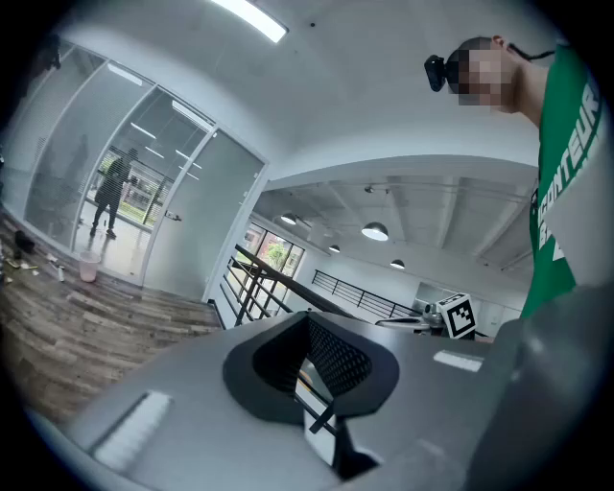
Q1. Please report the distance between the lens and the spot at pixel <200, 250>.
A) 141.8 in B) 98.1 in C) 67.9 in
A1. C

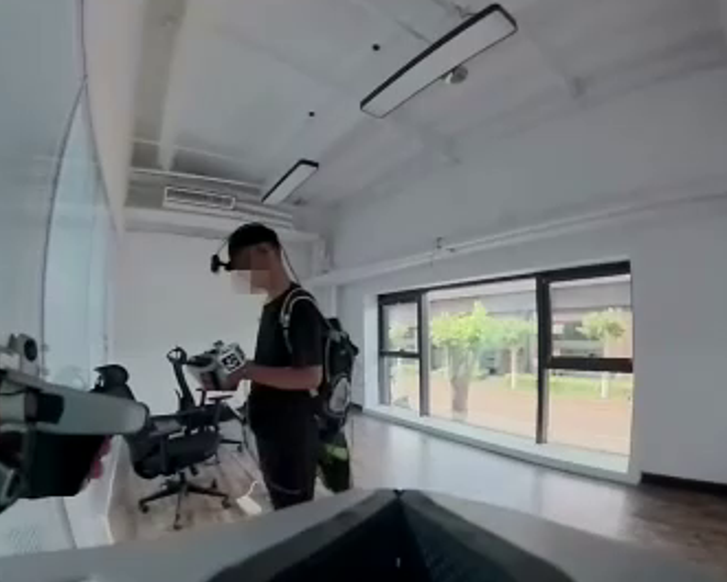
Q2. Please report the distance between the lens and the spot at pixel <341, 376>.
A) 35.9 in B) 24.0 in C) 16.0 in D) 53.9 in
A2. D

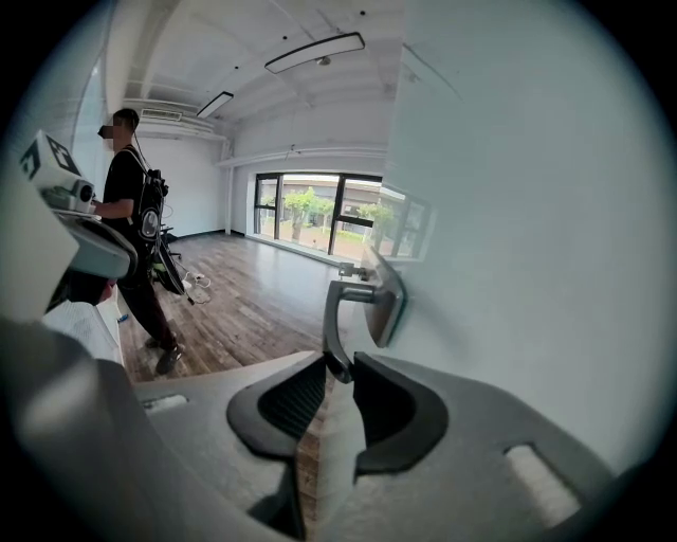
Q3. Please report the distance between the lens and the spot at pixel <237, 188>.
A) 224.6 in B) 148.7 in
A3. B

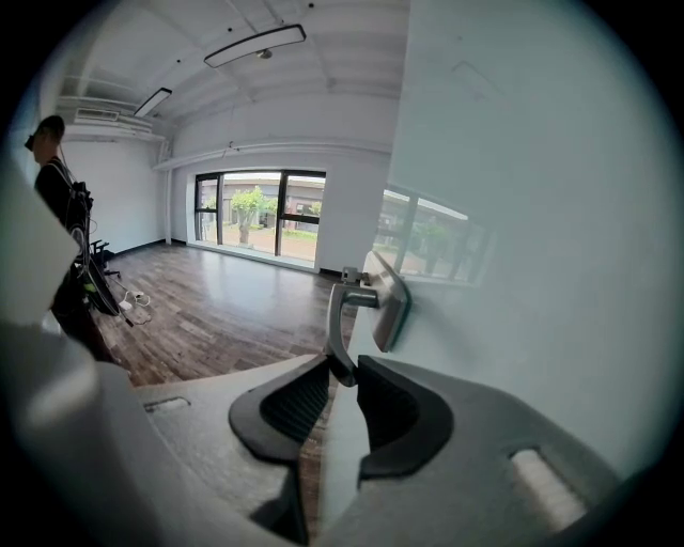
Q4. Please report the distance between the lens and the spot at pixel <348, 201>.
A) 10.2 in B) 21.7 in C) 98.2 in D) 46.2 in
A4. C

